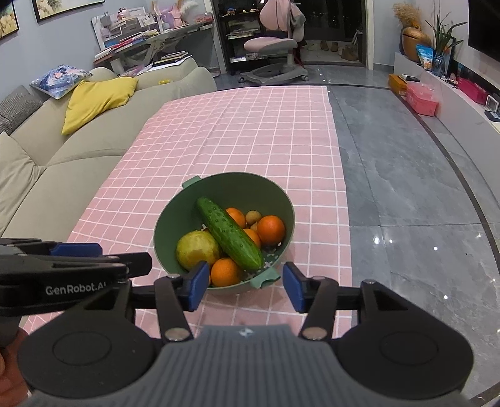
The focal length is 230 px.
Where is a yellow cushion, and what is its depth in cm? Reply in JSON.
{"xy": [91, 98], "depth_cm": 99.7}
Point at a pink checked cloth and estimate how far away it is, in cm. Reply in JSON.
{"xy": [277, 133], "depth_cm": 57.7}
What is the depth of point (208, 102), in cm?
80.6
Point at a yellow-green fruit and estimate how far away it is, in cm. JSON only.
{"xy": [197, 246], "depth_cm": 31.3}
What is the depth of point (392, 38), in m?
1.671
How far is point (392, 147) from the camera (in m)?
1.095
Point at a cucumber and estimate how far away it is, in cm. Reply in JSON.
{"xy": [235, 242], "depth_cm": 29.6}
